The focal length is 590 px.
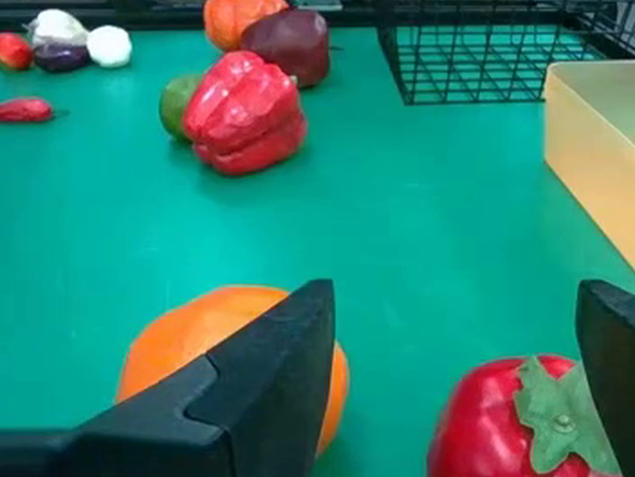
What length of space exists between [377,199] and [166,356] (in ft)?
0.69

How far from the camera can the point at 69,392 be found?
0.857 ft

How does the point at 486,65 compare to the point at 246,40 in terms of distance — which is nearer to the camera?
the point at 246,40

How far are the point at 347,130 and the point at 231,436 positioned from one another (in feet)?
1.32

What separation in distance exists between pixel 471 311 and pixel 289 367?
22.2 centimetres

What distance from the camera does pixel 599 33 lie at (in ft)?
2.00

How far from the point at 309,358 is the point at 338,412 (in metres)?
0.13

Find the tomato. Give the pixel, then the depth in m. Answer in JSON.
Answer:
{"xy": [536, 443], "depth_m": 0.154}

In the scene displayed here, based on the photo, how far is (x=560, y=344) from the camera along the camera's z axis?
263 mm

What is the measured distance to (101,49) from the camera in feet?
1.83

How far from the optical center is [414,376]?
0.25 m

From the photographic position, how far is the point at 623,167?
0.957 feet

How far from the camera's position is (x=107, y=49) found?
55.9 cm

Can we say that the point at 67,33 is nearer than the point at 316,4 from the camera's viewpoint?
Yes

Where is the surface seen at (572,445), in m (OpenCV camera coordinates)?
(0.069, 0.056, 0.152)

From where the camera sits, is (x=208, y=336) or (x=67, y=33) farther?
(x=67, y=33)

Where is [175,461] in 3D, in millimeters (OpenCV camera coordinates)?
(-11, 18, 51)

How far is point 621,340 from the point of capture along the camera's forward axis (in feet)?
0.28
